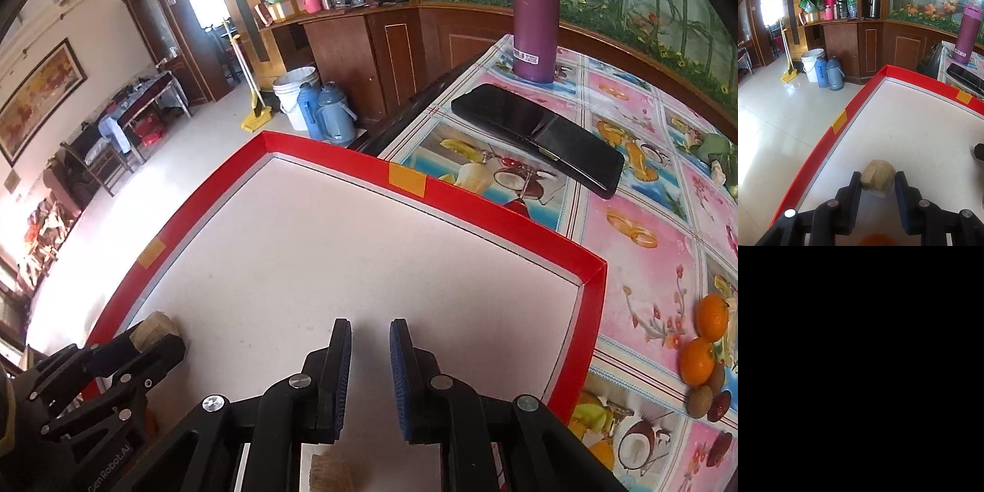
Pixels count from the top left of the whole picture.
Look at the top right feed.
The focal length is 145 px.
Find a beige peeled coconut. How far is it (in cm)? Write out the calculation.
Position in the image: (878, 180)
Edge pixels: (863, 170), (892, 184)
Size in the image = √((892 − 863)² + (184 − 170)²) = 32 px
Physical size ≈ 2.5 cm
Depth = focal length × physical size ÷ size in the image = 145 × 2.5 ÷ 32 = 11.3 cm
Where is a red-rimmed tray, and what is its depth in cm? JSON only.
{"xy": [842, 120], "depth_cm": 14.2}
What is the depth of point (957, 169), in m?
0.142
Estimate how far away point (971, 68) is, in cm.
36.1
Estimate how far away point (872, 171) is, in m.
0.109
